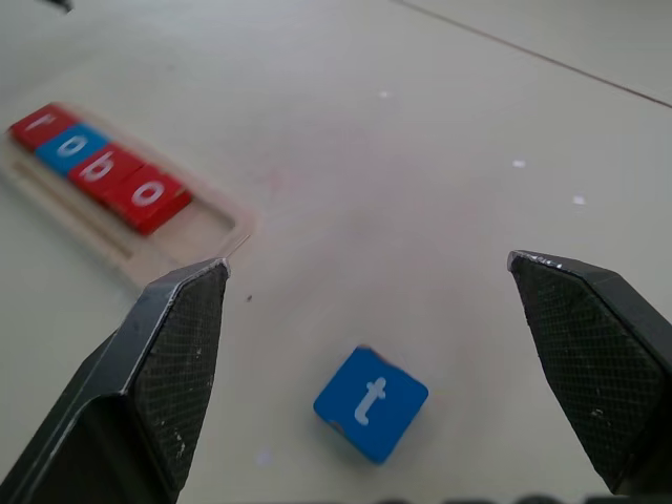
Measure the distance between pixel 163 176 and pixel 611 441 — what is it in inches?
8.22

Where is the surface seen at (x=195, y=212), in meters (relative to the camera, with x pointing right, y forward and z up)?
(-0.069, 0.211, 0.020)

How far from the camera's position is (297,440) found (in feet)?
0.479

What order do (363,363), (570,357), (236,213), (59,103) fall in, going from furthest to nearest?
(59,103) > (236,213) > (363,363) > (570,357)

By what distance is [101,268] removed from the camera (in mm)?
196

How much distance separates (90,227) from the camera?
20.4 cm

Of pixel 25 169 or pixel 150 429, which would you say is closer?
pixel 150 429

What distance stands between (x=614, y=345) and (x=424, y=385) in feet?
0.288

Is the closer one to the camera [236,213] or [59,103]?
[236,213]

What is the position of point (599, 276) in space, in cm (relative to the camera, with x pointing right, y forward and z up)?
(4.8, 7.4, -0.5)

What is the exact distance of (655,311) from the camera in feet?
0.215

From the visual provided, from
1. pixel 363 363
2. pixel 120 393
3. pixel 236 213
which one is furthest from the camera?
pixel 236 213

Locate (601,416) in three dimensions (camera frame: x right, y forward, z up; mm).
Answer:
(46, 70, -28)

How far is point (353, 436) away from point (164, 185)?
0.150m

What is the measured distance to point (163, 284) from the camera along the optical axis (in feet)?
0.249

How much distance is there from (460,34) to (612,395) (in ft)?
0.964

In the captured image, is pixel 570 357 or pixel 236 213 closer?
pixel 570 357

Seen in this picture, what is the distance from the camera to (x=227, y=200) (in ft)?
0.701

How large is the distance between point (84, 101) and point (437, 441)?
11.37 inches

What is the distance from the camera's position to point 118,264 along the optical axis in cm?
19.2

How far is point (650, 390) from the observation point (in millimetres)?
59

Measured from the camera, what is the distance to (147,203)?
0.666 ft
